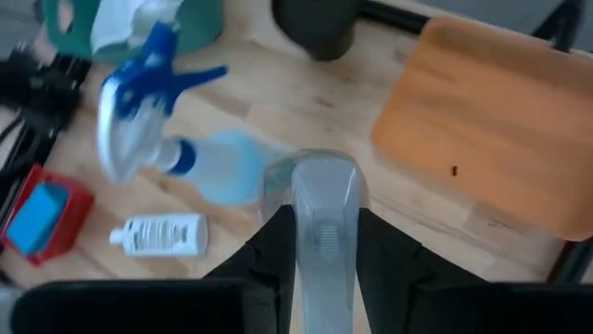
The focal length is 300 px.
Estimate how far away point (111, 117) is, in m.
0.18
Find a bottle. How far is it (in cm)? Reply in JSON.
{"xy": [165, 235], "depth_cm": 48.6}
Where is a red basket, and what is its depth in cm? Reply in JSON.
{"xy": [81, 199], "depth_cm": 54.6}
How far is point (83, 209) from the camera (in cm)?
56.2
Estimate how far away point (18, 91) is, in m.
0.54
